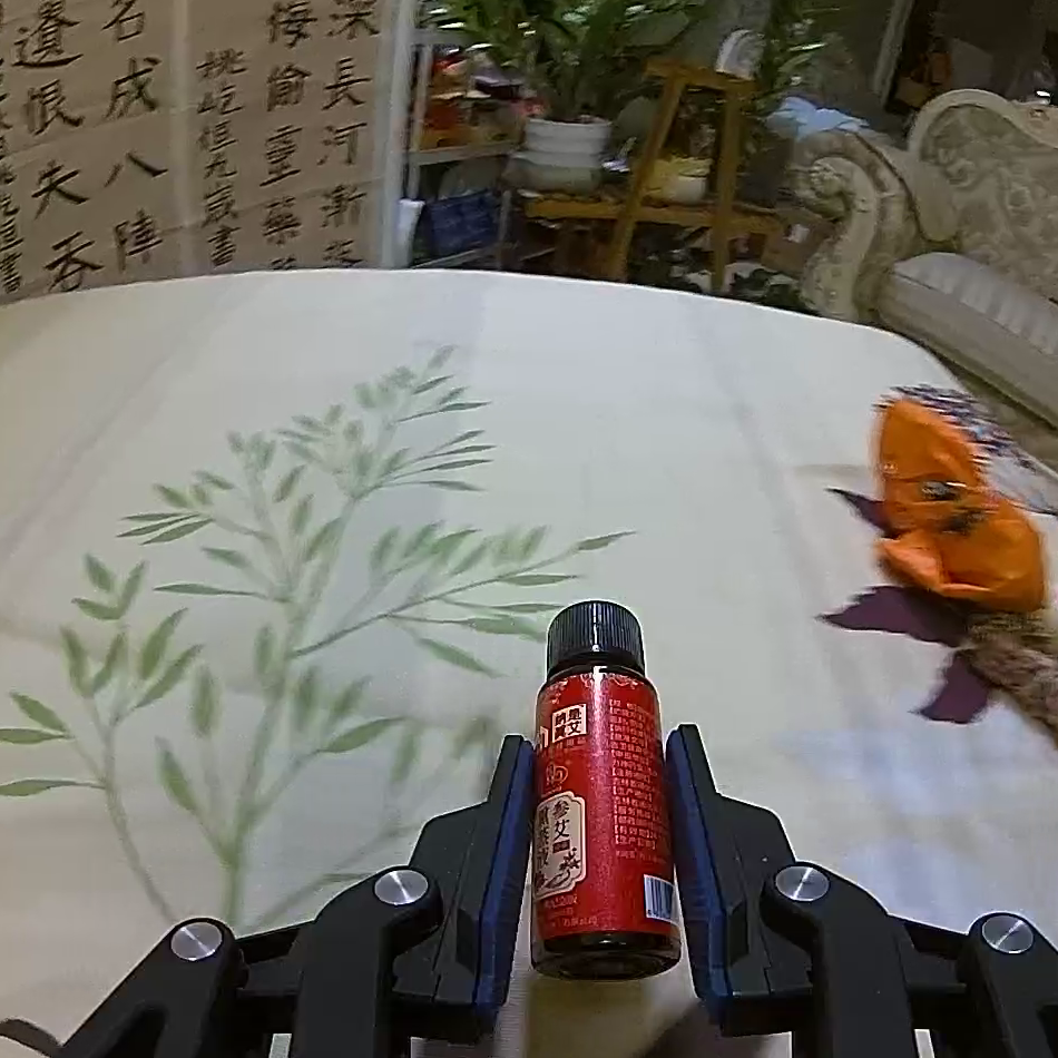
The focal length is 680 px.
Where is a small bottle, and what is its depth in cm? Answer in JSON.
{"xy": [605, 898], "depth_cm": 9.0}
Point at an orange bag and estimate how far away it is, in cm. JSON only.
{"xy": [965, 546], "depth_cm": 21.4}
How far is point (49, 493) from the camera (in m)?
0.199
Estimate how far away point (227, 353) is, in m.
0.285
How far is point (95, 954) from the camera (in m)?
0.105
